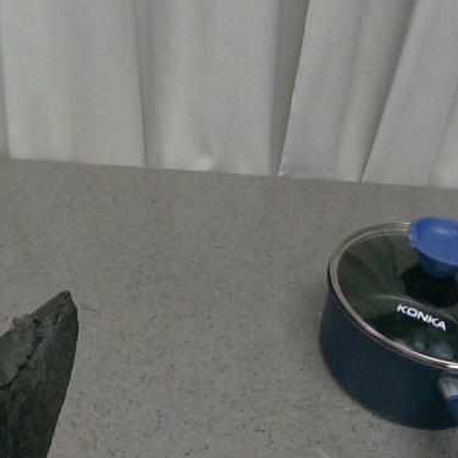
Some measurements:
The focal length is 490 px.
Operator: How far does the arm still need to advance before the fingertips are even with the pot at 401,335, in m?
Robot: 0.189 meters
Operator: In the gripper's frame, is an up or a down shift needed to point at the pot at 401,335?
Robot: down
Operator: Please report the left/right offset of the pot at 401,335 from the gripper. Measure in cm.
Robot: 11.3 centimeters right
